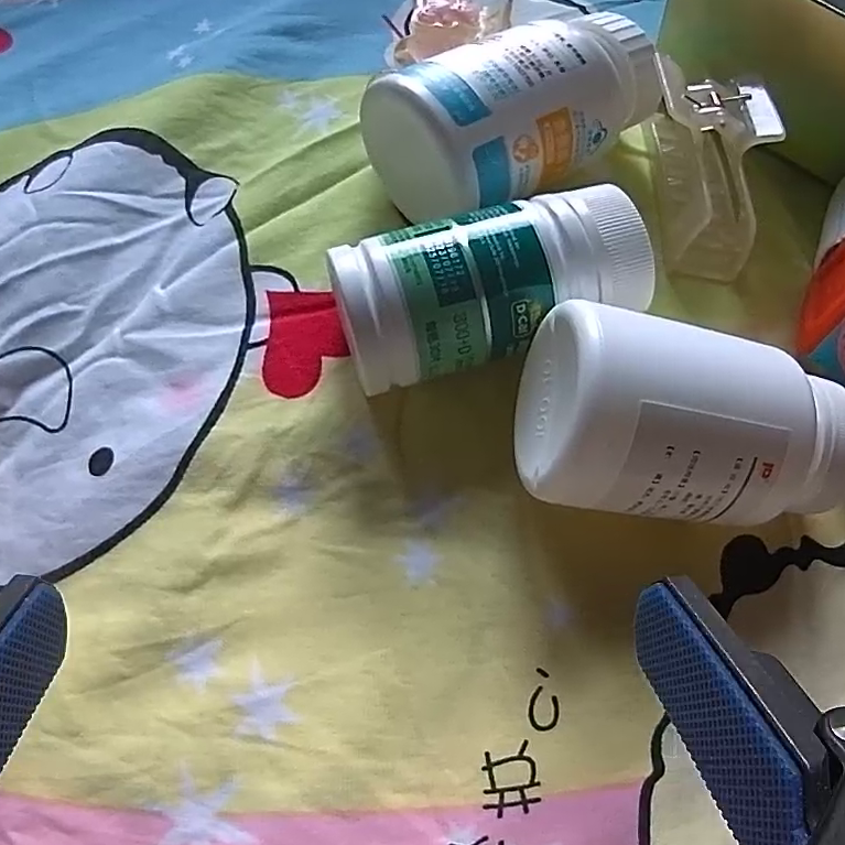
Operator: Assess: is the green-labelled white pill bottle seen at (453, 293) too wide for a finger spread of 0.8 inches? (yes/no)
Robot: Yes.
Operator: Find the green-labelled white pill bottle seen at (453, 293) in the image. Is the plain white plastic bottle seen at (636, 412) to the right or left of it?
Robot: right
